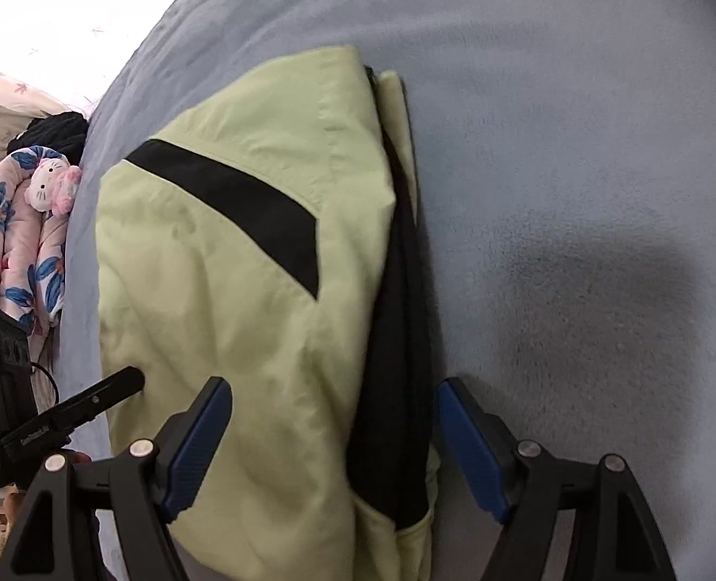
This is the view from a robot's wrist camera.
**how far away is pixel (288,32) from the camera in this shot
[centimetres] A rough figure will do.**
Approximately 19 cm

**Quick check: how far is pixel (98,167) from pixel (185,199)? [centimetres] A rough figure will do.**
Approximately 60 cm

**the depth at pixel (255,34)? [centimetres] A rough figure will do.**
Approximately 22 cm

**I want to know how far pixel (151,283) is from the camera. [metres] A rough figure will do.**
Approximately 0.17 m

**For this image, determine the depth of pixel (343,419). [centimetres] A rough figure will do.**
Approximately 11 cm

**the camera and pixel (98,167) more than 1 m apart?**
Nope

